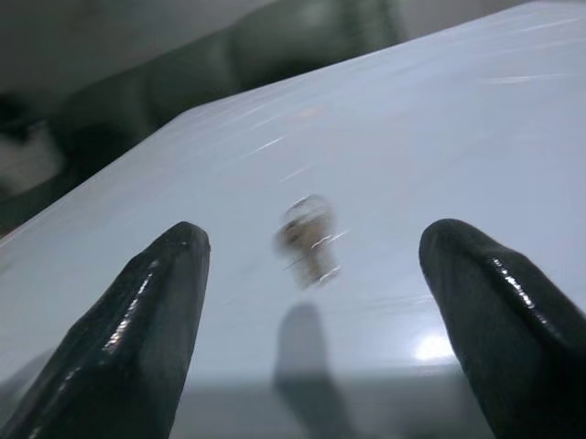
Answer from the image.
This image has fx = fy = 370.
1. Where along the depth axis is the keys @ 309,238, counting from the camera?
Close to 197 mm.
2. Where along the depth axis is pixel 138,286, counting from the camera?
Close to 68 mm.
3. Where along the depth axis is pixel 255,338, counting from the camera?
Close to 150 mm.
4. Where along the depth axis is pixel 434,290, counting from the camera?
Close to 99 mm.
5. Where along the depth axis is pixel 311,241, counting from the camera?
Close to 193 mm.
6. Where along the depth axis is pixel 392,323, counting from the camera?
Close to 134 mm.
